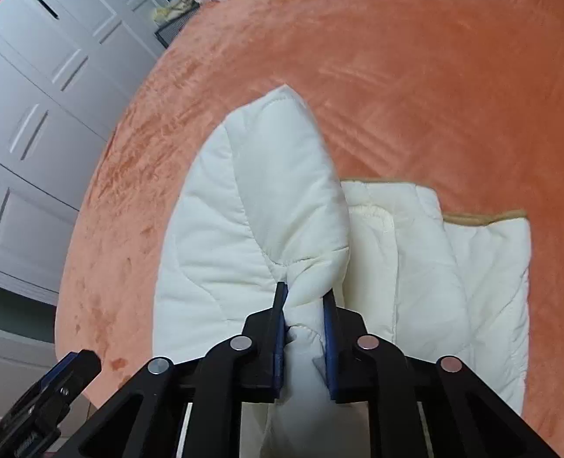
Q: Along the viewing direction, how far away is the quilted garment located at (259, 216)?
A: 14.5 centimeters
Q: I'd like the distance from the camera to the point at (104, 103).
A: 111.8 centimeters
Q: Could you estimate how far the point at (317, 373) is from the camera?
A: 8.5 centimeters
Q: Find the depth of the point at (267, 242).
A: 13.9 centimeters
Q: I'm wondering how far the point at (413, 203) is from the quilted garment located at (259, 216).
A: 13.3 centimeters
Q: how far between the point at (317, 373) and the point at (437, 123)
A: 30.2 centimeters
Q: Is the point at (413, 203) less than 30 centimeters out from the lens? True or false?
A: true
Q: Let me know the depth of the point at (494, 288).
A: 16.7 centimeters
